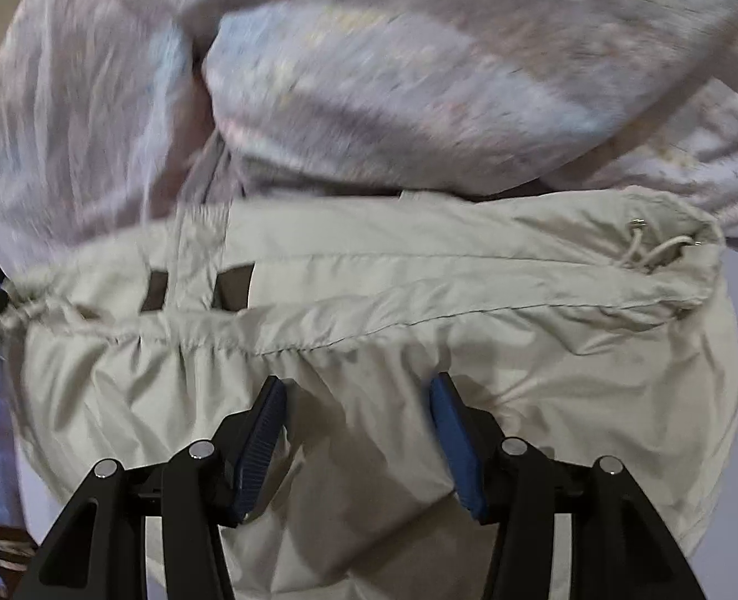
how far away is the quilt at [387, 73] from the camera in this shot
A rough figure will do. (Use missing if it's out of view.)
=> 141 mm
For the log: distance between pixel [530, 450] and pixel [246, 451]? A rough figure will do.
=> 71 mm
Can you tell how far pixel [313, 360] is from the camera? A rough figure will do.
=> 138 mm
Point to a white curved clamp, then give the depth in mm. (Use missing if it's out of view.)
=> missing
